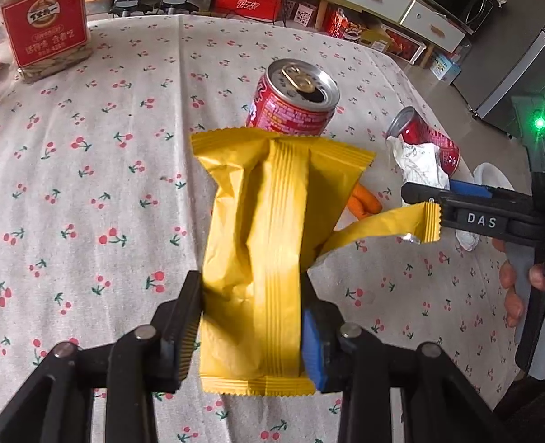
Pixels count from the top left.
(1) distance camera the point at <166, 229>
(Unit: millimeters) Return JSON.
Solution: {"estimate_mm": 168}
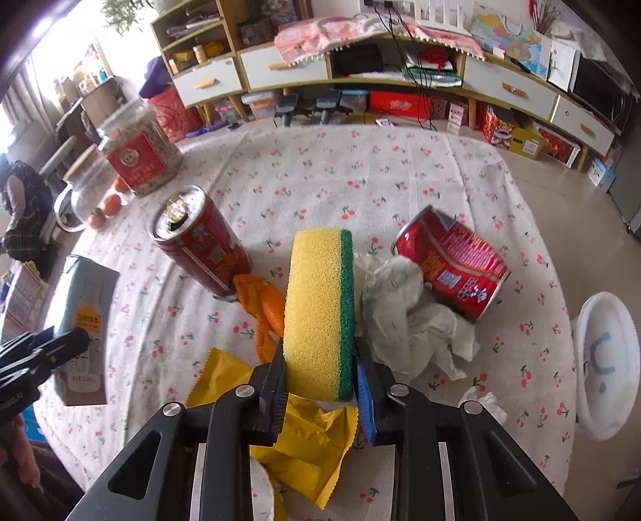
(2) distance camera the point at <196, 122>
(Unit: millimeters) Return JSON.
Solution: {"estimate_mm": 1064}
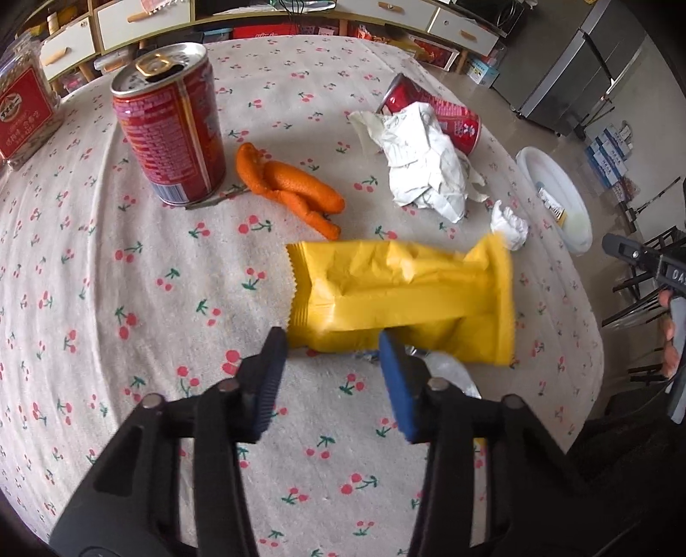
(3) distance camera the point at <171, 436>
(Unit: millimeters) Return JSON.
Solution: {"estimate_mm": 57}
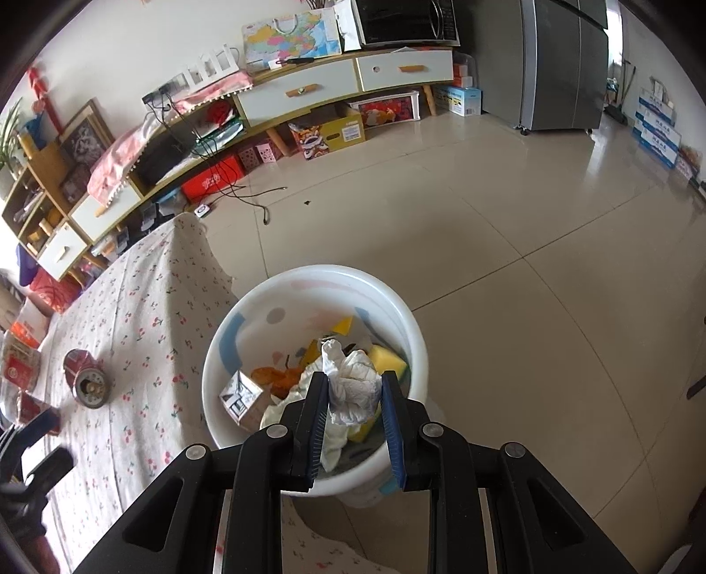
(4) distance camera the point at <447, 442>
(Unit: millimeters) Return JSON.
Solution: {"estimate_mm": 70}
